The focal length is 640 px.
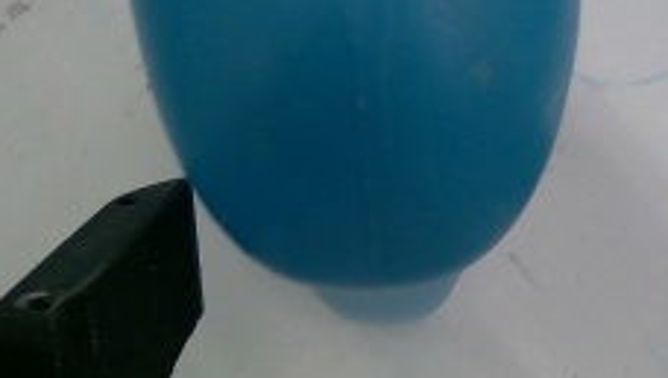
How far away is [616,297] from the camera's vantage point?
0.208 meters

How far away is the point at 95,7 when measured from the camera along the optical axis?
25.2 cm

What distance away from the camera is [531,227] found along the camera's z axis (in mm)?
216

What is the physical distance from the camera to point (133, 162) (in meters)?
0.235

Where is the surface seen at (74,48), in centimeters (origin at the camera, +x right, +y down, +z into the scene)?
(-9.8, -5.4, 24.8)

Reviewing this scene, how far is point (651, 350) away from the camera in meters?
0.203

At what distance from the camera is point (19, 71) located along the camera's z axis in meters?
0.248

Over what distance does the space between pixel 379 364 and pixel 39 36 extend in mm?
177

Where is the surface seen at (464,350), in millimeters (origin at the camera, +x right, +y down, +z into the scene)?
(43, 53, 209)

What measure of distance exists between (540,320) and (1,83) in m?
0.215

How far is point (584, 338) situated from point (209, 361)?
12.5cm

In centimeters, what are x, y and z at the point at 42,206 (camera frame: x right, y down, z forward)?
(-10.3, 0.6, 23.5)

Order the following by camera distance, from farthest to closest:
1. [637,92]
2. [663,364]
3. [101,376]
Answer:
[637,92] → [663,364] → [101,376]

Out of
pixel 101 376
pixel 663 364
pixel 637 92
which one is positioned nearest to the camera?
pixel 101 376

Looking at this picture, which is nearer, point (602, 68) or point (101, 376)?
point (101, 376)

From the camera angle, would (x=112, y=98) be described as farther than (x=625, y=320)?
Yes

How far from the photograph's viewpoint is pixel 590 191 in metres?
0.217

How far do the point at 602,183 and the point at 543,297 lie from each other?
0.046 metres

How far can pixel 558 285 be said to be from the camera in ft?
0.691

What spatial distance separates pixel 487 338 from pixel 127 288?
6.09 inches

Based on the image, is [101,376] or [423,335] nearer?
[101,376]

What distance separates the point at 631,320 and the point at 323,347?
0.103 m

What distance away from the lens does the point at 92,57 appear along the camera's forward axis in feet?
0.810
